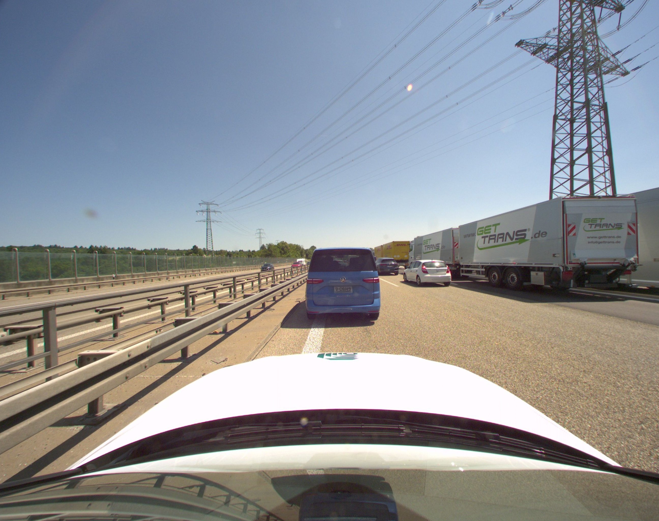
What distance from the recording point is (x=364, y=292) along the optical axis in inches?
227

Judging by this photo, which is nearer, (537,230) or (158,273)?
(537,230)

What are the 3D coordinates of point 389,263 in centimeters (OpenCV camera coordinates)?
(513, 43, 2287)

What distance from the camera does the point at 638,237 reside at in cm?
862

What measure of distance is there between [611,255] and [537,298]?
9.03 ft

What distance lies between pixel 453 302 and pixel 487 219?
7.08 metres

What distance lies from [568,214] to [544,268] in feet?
8.76

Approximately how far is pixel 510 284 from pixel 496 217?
10.8 ft

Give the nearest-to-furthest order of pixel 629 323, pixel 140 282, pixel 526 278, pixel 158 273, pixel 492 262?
pixel 629 323 < pixel 526 278 < pixel 492 262 < pixel 140 282 < pixel 158 273

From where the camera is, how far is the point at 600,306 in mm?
7369

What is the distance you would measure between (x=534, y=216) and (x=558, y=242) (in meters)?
1.58

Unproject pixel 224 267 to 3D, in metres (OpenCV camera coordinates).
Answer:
(-23.12, 1.82, 51.98)

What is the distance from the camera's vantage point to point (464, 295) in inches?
400

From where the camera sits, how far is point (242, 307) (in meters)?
5.07

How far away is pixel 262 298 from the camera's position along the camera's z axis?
633cm

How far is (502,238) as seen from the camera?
473 inches

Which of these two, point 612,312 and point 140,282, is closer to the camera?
point 612,312

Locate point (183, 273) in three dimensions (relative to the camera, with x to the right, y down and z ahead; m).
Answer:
(-23.20, 2.20, 37.98)

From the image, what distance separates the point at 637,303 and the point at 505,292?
143 inches

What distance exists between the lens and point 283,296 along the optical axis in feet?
32.8

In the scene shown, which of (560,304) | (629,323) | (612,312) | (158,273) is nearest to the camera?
(629,323)

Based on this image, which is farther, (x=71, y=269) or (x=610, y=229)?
(x=71, y=269)

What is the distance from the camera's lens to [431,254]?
2096 centimetres
